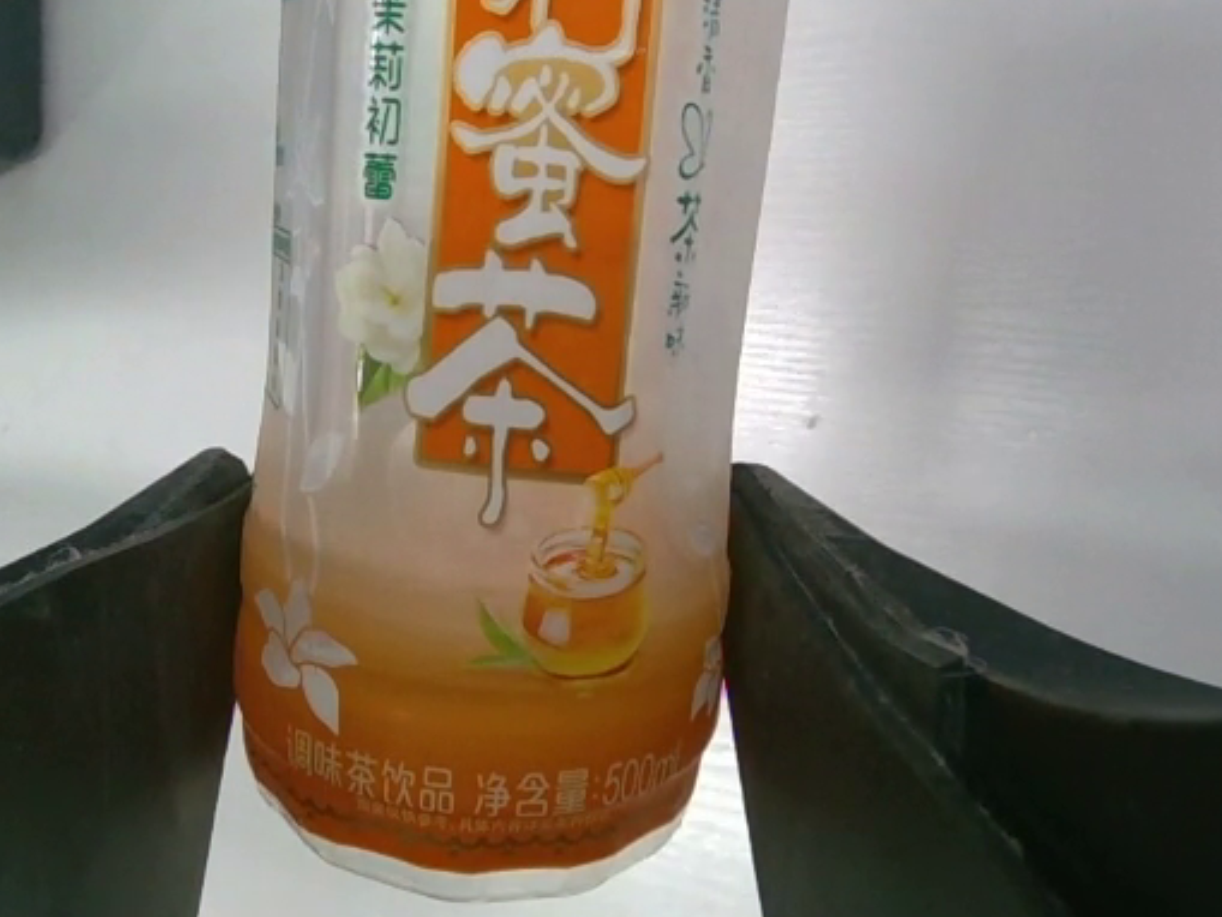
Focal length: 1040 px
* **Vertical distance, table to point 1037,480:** 0.0cm
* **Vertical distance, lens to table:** 30.6cm
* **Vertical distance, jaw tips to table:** 17.3cm
